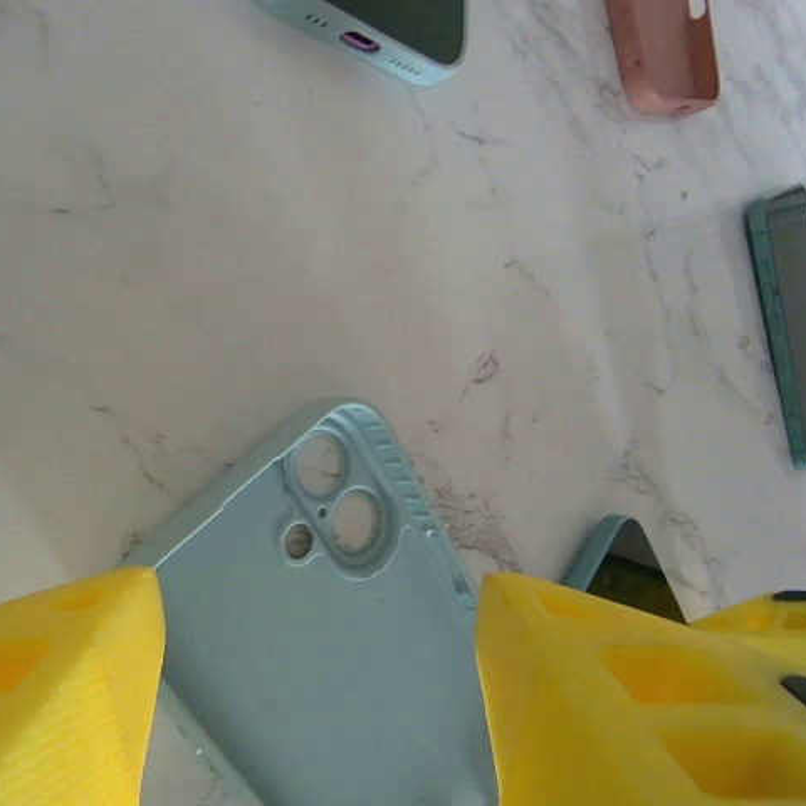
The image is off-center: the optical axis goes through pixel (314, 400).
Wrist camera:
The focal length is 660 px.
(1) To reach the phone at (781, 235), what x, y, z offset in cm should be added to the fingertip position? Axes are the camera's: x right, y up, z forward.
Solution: (23.7, 11.3, 23.7)
